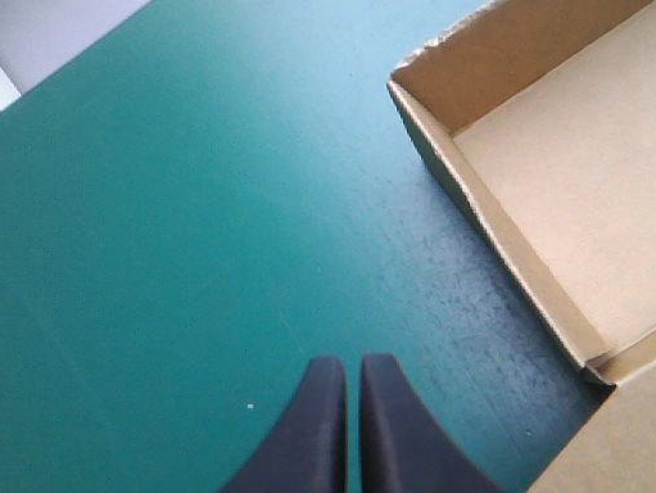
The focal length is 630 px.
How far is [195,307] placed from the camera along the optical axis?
18.40 inches

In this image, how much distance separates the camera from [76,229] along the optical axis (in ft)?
1.707

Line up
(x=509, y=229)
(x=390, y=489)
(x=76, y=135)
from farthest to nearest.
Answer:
(x=76, y=135) → (x=509, y=229) → (x=390, y=489)

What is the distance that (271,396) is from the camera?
0.432 metres

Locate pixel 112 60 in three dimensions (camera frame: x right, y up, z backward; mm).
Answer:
(-186, 161, -555)

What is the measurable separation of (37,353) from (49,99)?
0.731ft

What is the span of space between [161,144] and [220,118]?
2.12 inches

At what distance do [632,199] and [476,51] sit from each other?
131 millimetres

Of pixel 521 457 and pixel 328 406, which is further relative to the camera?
pixel 521 457

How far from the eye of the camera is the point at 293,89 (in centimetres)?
48.7

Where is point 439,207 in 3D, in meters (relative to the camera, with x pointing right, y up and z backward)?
(0.075, 0.027, -0.426)

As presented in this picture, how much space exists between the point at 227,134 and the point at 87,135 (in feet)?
0.433

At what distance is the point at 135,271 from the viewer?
492 millimetres

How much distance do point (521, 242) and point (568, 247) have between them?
0.034 meters

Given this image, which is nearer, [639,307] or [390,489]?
[390,489]

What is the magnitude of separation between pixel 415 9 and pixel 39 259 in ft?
1.168

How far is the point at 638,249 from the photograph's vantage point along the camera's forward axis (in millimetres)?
375

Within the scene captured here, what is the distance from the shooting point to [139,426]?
459 mm

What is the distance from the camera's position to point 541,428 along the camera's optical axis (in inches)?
14.72

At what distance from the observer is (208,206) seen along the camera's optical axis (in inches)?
19.11

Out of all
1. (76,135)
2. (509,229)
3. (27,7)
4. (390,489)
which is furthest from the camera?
(27,7)

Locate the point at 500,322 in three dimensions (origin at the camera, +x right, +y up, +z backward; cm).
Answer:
(10.8, -4.8, -39.5)

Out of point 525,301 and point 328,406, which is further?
point 525,301
